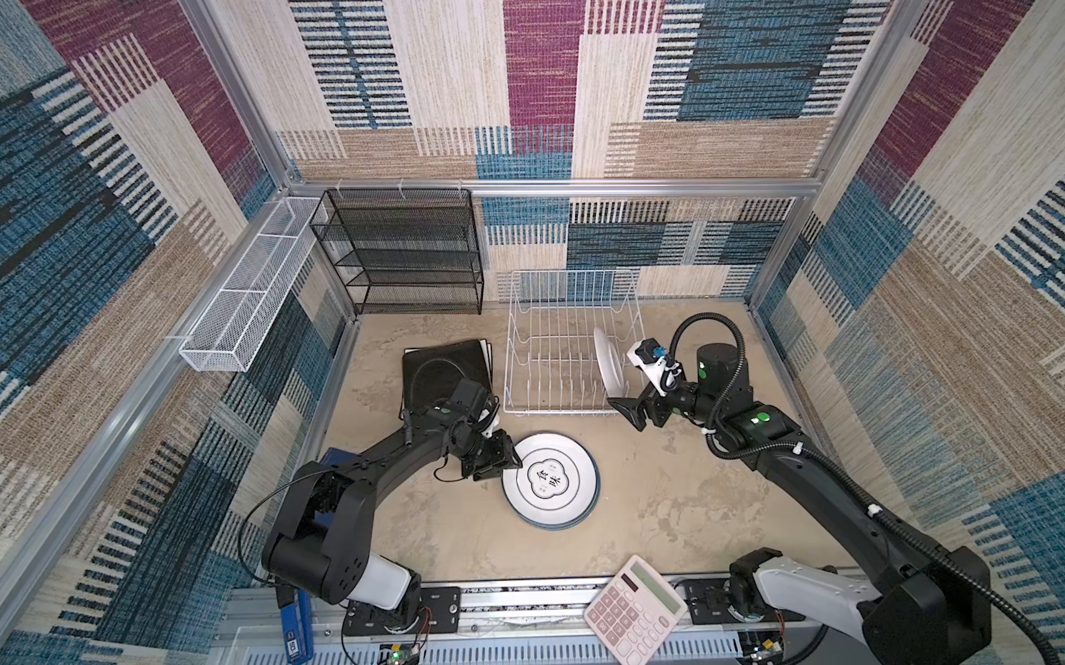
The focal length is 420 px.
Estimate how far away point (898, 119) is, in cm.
75.8
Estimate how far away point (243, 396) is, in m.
0.815
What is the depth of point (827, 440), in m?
0.974
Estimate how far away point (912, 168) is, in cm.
73.1
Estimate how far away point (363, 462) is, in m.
0.502
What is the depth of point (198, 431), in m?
0.705
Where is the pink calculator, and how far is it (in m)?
(640, 618), 0.721 m
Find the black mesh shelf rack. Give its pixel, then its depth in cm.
(378, 244), 110.7 cm
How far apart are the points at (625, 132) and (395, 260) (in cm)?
66.4
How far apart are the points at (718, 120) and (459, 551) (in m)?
1.013
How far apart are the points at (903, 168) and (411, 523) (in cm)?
113.3
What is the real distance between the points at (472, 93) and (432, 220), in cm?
32.2
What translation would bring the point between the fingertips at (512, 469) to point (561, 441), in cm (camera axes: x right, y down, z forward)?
10.3, -4.4, 5.0
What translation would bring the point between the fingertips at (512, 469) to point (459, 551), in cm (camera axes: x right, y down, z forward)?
-9.9, 14.5, -5.0
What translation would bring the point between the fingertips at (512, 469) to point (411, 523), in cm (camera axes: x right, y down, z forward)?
-20.1, 10.6, -1.6
